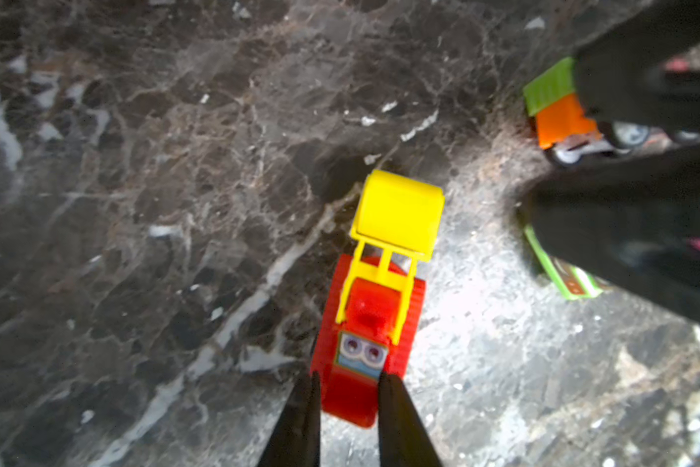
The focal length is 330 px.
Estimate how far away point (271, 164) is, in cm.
12.1
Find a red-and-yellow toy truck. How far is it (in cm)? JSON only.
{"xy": [375, 298], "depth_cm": 9.5}
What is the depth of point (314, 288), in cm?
12.3
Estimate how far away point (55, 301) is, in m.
0.115
